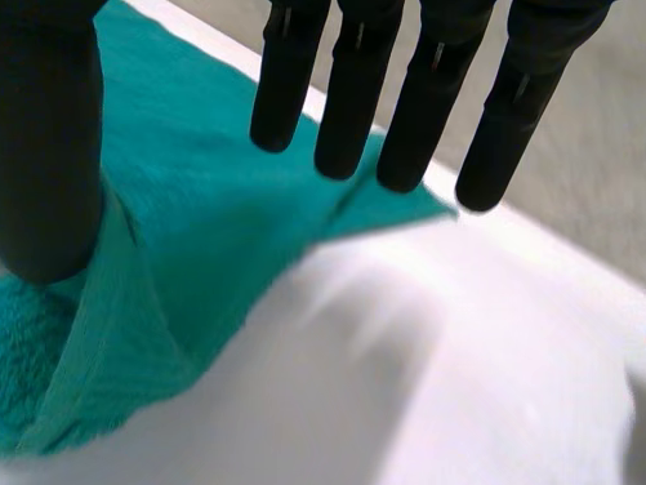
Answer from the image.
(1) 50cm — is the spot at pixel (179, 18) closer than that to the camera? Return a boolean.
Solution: False
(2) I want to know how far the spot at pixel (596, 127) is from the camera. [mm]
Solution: Its depth is about 504mm.
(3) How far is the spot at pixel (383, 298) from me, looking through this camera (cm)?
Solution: It's roughly 24.1cm from the lens.
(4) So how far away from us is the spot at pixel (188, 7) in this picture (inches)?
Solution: It's roughly 25.4in from the lens.
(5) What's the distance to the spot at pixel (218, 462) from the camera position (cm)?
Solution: Roughly 13.7cm from the viewpoint.
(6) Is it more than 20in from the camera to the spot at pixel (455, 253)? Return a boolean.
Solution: False
